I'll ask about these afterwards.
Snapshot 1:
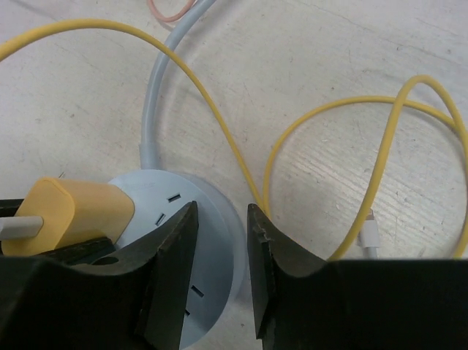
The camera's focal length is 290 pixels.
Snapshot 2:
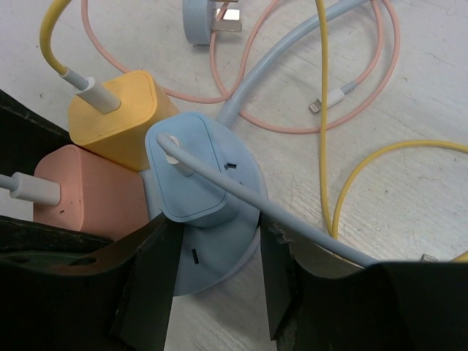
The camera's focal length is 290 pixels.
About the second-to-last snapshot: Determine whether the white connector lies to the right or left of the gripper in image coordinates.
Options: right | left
right
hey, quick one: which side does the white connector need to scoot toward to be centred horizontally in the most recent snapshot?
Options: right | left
left
